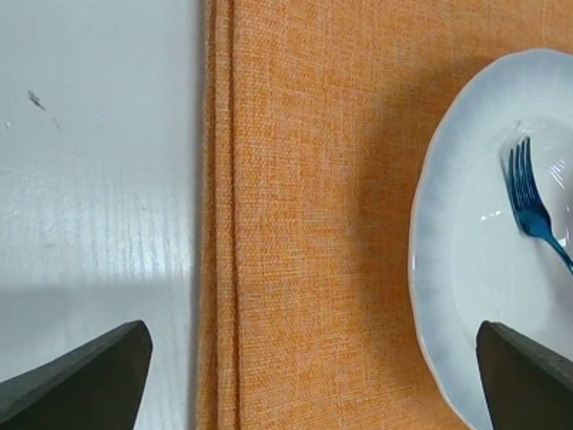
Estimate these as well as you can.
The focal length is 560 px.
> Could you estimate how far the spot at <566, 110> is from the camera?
It's about 29.9 centimetres away.
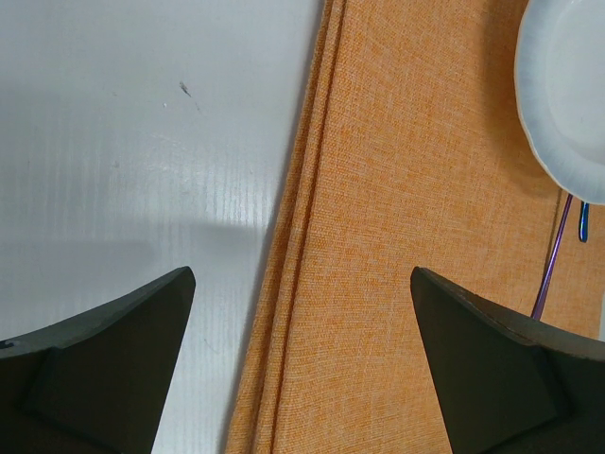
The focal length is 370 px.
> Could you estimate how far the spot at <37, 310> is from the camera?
It's about 16.4 centimetres away.
